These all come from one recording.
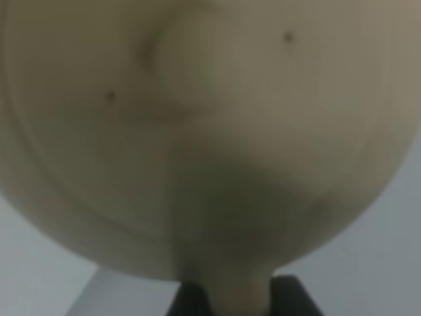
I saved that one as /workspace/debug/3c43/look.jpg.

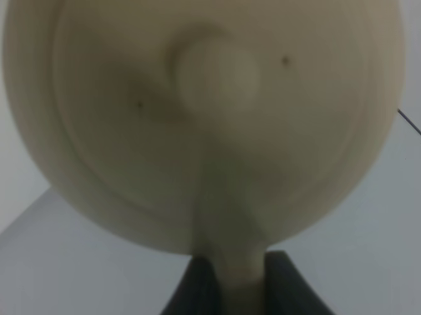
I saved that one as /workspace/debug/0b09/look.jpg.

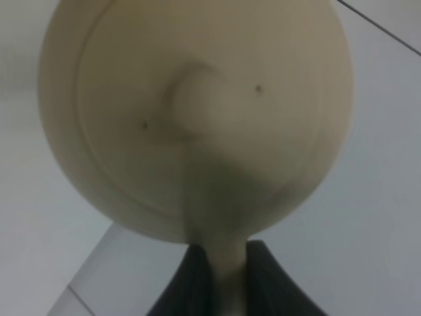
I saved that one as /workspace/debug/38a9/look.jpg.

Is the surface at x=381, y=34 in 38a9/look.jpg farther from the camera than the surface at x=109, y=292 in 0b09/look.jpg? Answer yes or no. No
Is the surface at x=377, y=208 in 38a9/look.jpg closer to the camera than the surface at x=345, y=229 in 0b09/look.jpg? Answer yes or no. Yes
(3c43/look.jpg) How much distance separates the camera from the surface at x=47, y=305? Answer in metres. Around 0.434 metres
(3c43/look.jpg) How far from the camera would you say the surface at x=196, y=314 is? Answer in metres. Around 0.100 metres
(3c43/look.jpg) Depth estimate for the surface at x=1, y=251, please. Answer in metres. Around 0.323 metres
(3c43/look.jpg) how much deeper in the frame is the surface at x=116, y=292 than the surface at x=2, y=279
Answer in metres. Around 0.120 metres
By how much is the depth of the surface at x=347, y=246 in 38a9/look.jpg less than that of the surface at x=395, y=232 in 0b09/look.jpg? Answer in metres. 0.082 metres
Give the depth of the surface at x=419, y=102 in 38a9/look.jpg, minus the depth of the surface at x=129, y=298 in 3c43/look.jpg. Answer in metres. -0.136 metres
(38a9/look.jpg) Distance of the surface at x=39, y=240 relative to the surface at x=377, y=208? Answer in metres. Around 0.295 metres
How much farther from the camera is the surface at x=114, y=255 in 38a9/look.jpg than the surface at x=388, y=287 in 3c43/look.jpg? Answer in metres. 0.085 metres
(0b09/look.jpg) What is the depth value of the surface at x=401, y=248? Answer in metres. Around 0.453 metres
